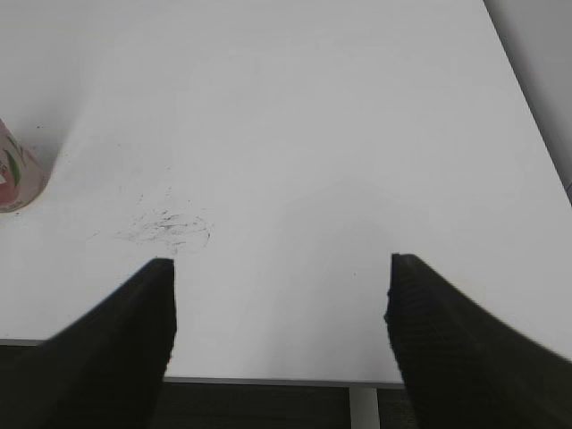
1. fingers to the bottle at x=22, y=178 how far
About 37.2 cm.
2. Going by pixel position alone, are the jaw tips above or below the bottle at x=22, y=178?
Below.
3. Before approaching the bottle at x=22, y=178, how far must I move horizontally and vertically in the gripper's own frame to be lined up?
Left: 23.2 cm, down: 7.7 cm.
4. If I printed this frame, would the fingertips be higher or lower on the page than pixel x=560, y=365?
Higher.
